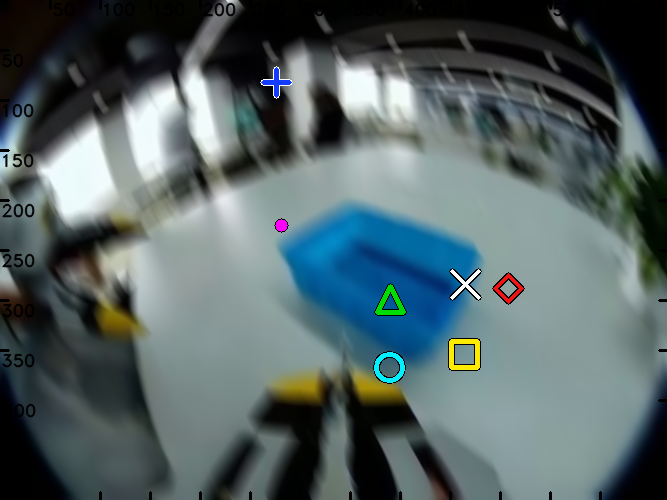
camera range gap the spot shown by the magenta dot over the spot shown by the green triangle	147 mm
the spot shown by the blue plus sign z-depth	3031 mm
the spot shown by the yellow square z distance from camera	161 mm
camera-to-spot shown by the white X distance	156 mm
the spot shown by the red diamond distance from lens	212 mm
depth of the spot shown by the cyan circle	165 mm
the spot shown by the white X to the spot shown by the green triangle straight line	83 mm
